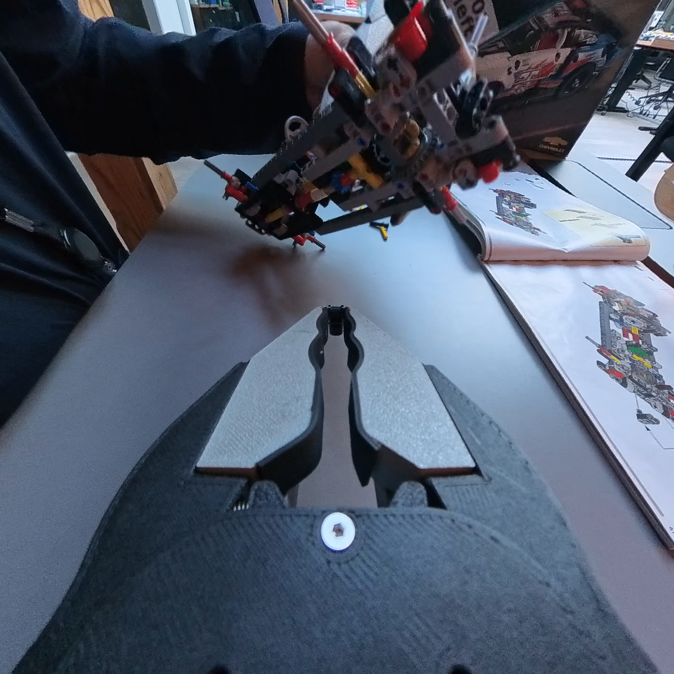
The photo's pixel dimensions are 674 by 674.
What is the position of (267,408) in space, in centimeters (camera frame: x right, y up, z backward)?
(-1.9, -2.0, -7.9)

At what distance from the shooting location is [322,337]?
0.365 feet

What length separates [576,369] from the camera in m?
0.226

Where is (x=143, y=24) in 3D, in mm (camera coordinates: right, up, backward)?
(-2240, 3620, -3271)

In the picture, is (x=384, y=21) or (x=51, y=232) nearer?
(x=384, y=21)

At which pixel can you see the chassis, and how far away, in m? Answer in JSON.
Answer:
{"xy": [368, 160], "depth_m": 0.154}

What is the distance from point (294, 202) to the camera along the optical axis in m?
0.222

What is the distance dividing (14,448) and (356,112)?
262 mm

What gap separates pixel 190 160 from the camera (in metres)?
2.112

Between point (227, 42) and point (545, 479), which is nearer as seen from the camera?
point (545, 479)

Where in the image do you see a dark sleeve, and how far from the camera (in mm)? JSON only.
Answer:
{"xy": [164, 80], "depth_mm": 270}

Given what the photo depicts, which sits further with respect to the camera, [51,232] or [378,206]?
[51,232]

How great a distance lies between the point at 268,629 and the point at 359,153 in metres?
0.182

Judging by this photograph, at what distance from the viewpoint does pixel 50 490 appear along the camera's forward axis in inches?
6.11

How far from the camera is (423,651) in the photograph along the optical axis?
38mm

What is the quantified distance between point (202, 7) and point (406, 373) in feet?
21.216

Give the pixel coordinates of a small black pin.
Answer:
(335, 323)

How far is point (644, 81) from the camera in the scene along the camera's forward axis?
14.158 ft

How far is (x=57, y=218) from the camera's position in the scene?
23.2 centimetres

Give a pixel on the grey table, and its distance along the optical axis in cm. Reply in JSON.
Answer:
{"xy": [182, 346], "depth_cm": 22.2}

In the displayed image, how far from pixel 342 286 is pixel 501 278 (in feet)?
0.550
